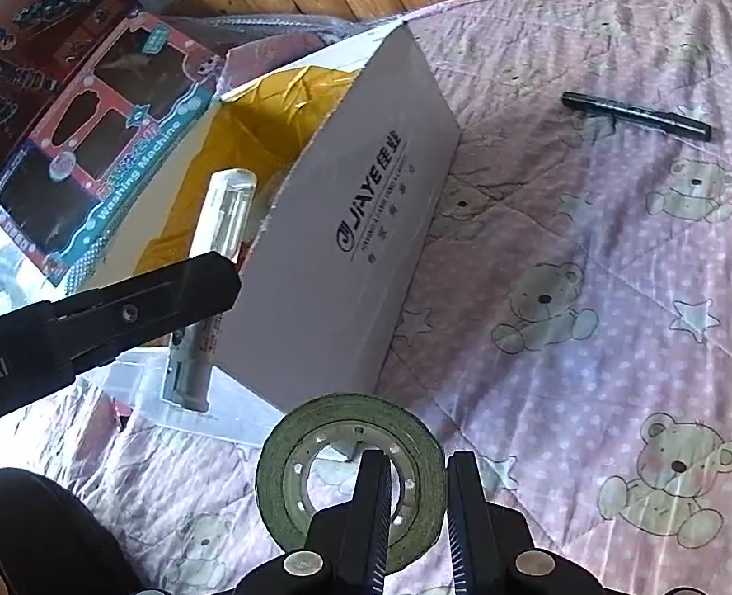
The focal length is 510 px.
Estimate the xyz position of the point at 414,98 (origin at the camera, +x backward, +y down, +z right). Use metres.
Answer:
(-0.361, -0.150, 0.034)

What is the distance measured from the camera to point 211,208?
0.545ft

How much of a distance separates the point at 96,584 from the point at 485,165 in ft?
1.41

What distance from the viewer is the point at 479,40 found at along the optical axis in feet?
1.81

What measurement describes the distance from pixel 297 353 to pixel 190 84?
723mm

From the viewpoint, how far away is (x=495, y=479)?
0.23 metres

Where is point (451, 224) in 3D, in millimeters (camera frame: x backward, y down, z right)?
(-366, -54, 62)

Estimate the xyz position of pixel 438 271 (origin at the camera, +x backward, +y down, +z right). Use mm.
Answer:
(-343, -18, 49)

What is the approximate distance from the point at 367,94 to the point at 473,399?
7.94 inches

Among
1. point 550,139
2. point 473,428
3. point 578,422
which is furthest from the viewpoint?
point 550,139

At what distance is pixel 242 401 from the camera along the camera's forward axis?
0.811ft

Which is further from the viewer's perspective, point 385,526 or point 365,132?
point 365,132

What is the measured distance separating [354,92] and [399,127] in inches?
2.01

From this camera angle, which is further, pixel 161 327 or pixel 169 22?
pixel 169 22

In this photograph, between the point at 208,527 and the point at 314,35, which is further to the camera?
the point at 314,35

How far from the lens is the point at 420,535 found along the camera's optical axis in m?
0.12

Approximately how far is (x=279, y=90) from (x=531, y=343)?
0.34 metres

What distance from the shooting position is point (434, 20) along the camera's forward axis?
2.196 ft

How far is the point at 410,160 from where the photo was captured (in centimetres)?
35.2

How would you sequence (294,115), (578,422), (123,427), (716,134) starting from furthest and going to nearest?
(294,115), (123,427), (716,134), (578,422)

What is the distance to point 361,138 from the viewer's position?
306 mm

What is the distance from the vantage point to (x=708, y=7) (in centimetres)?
37.8

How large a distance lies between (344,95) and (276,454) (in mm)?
237
